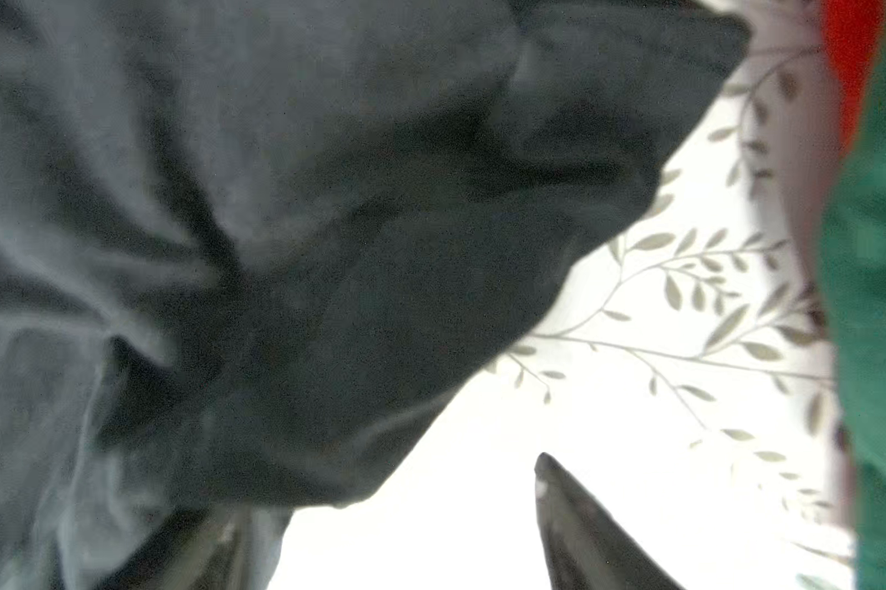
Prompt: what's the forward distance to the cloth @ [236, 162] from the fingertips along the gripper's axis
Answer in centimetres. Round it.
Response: approx. 3cm

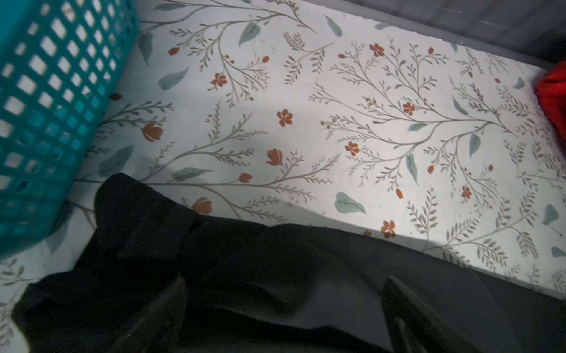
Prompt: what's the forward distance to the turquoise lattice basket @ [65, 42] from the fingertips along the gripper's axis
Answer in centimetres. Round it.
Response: approx. 7cm

